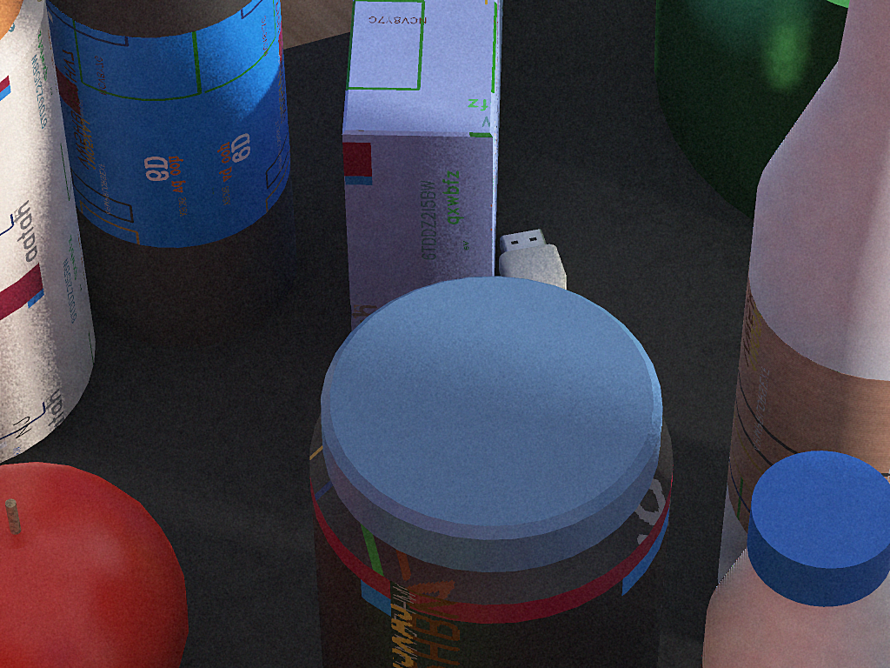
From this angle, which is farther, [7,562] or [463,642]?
[7,562]

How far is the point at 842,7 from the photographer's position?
76.3cm

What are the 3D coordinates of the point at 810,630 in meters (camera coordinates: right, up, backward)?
(0.075, -0.060, -0.613)

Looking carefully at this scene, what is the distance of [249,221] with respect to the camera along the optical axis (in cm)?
78.8

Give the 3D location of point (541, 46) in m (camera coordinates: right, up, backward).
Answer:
(0.029, 0.085, -0.891)

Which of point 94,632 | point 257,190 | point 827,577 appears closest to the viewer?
point 827,577

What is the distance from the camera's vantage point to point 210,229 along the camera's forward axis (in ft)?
2.565

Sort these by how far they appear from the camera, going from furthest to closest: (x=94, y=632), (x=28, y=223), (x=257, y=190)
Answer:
(x=257, y=190) → (x=28, y=223) → (x=94, y=632)

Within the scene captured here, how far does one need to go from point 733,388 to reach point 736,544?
81 mm

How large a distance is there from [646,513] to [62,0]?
0.674 ft

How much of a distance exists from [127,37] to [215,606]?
14.5 cm

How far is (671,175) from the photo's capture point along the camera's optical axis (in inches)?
33.69

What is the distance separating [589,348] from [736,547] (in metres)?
0.114

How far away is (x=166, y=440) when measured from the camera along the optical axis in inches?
31.24

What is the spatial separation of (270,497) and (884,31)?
24.6 centimetres

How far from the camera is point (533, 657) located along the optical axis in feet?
2.084

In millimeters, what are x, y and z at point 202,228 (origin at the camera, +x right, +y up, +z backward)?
(-63, 27, -780)

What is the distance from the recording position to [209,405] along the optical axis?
80.1 centimetres

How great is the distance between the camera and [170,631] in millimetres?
701

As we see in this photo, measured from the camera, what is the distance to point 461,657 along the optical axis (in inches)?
24.97

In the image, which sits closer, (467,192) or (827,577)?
(827,577)
